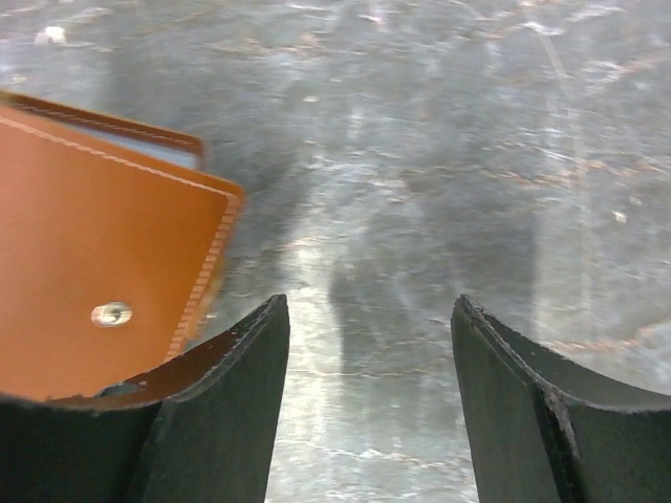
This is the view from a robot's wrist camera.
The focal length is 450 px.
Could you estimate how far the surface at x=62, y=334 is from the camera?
The depth is 14.2cm.
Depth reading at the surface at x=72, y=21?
Roughly 20.6cm from the viewpoint.
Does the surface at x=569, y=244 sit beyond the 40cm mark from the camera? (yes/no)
No.
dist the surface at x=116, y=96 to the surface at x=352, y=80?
Looks like 10.3cm.
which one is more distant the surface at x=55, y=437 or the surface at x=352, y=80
My answer is the surface at x=352, y=80.
